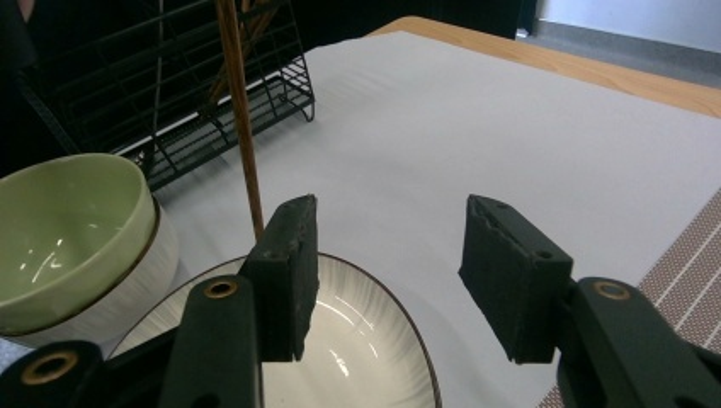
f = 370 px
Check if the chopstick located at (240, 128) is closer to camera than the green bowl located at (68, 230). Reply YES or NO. YES.
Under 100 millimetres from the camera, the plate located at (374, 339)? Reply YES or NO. NO.
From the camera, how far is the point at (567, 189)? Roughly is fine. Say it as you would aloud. Two hundred seventy-nine millimetres.
